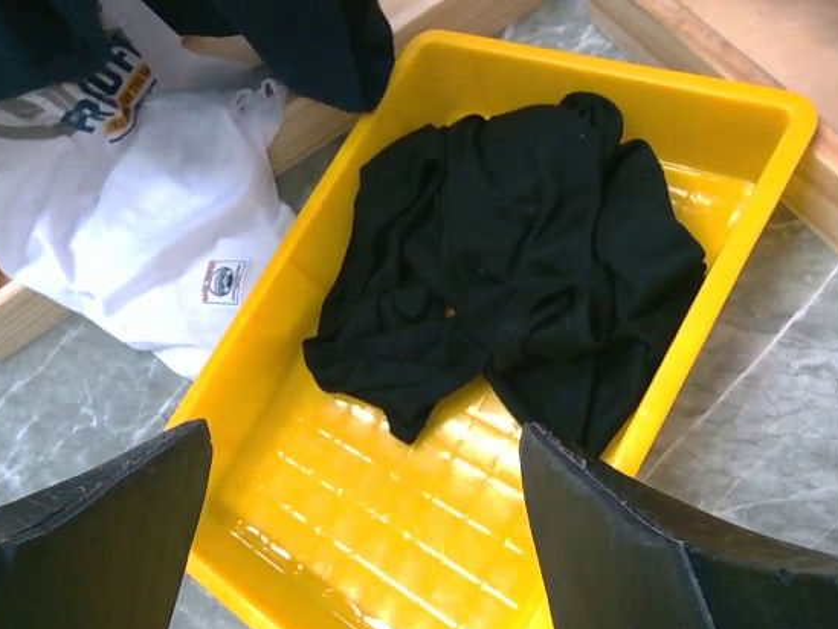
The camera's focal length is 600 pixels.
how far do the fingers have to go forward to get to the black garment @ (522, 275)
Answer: 175 mm
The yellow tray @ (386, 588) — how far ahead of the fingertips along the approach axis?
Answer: 41 mm
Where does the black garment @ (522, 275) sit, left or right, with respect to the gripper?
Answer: right
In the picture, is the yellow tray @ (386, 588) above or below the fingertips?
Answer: below
